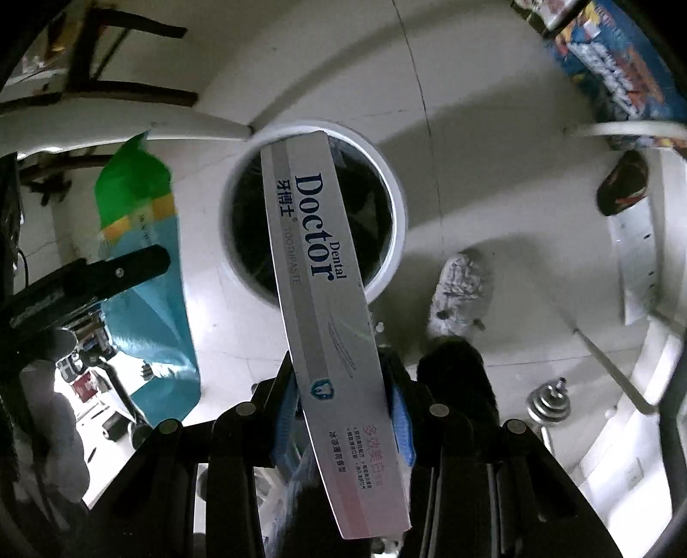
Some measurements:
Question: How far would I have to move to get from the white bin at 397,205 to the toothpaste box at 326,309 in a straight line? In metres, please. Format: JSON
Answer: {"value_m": 0.19}

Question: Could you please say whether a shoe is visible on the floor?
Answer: Yes, a light-coloured shoe is visible.

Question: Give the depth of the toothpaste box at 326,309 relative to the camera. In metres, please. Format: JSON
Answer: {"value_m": 0.11}

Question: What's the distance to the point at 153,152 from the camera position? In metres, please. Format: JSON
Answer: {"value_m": 0.62}

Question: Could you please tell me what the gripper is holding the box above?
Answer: A round bin with a white rim

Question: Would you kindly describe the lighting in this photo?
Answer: The lighting is fairly dim and uneven, with soft shadows across the floor and darker edges.

